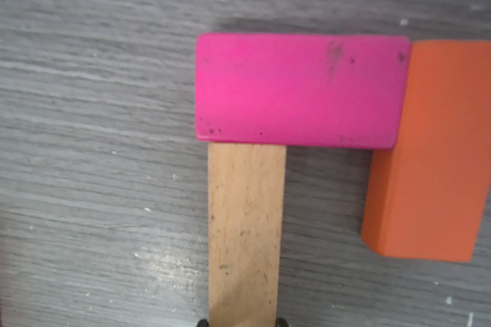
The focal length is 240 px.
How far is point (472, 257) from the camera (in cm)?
9.0
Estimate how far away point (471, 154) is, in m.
0.067
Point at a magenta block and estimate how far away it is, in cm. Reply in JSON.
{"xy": [300, 89], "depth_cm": 6.8}
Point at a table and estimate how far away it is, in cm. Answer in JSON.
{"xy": [62, 127], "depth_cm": 9.0}
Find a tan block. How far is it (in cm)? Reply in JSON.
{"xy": [246, 237], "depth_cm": 7.9}
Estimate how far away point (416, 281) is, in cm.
9.3
